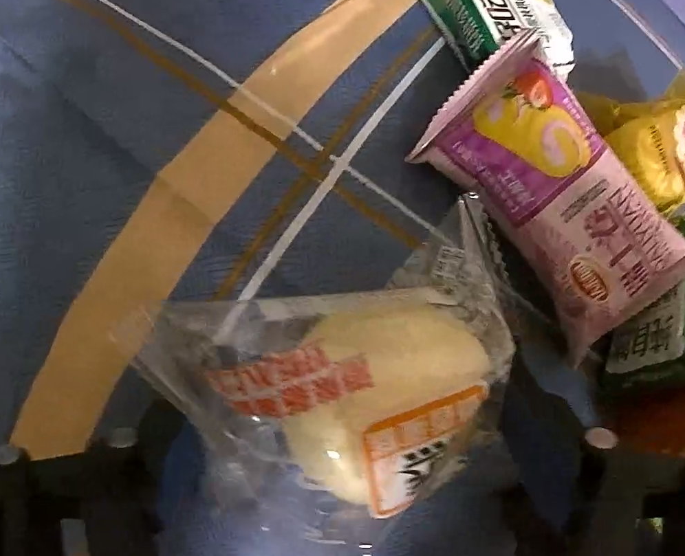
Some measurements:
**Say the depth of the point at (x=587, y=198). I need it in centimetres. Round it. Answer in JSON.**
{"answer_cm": 11}

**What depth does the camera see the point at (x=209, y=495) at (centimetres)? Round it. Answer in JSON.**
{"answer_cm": 11}

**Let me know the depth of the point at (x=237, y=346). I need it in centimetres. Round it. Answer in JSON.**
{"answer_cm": 9}

